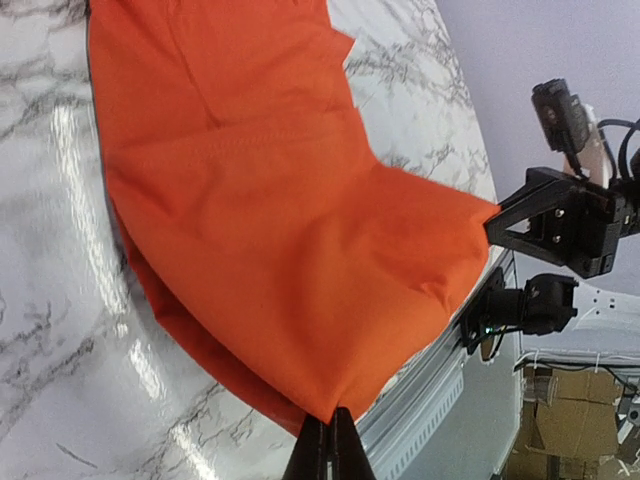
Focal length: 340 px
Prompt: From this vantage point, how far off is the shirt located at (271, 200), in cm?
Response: 21.3 centimeters

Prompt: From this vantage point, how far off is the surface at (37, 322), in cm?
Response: 12.8 centimeters

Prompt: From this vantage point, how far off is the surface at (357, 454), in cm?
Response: 6.6 centimeters

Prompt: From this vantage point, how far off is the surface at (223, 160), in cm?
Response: 19.4 centimeters

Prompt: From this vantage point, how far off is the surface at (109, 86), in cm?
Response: 15.4 centimeters

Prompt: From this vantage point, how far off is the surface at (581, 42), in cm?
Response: 41.0 centimeters

